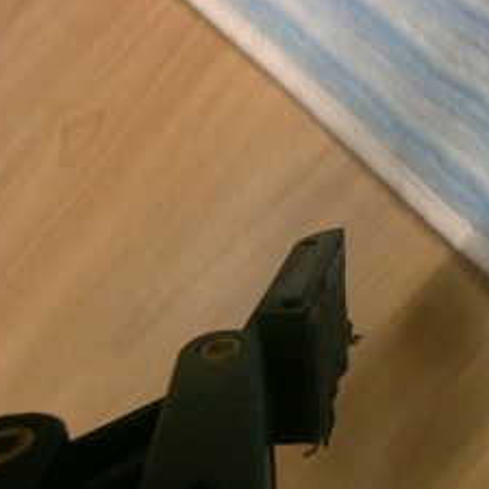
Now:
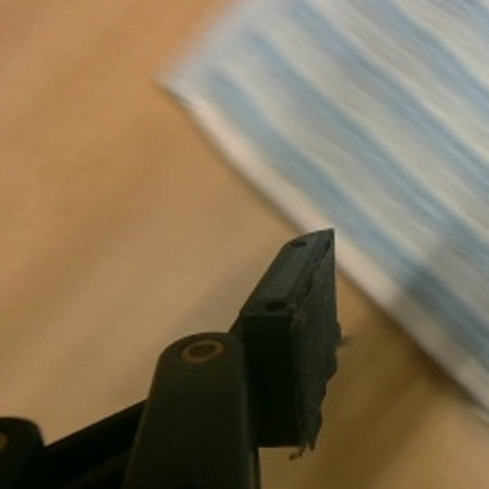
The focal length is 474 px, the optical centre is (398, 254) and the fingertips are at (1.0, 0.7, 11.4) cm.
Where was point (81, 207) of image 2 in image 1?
[88, 161]
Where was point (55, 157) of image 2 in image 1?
[64, 110]
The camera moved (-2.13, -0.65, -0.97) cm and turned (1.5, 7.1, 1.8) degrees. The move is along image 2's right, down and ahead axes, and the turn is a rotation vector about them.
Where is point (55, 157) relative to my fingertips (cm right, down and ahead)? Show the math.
Same point in image 1: (64, 110)
Lens distortion: small
Without the rotation = (64, 110) rotated by (-1.5, -7.1, -1.8) degrees = (-34, 122)
Disparity in x = -34 - 55 = -89 px
Pixels from centre = -34 - 398 = -432 px
Depth = (focal length * move right - pixels from centre * move ahead) / disparity = (474 * (-2.13) - (-432) * (-0.97)) / (-89) = (-1009.62 - 419.04) / (-89) = -1428.66 / (-89) = 16.1 cm
Right of the camera = (x - centre x) * depth / focal length = (55 - 398) * 16.1 / 474 = -11.7 cm
Down from the camera = (y - centre y) * depth / focal length = (157 - 254) * 16.1 / 474 = -3.3 cm
Offset = (right, down, depth) - fingertips = (-11.7, -3.3, 16.1) - (1.0, 0.7, 11.4) = (-12.7, -4.0, 4.7) cm
Is that point where the fingertips would close? no
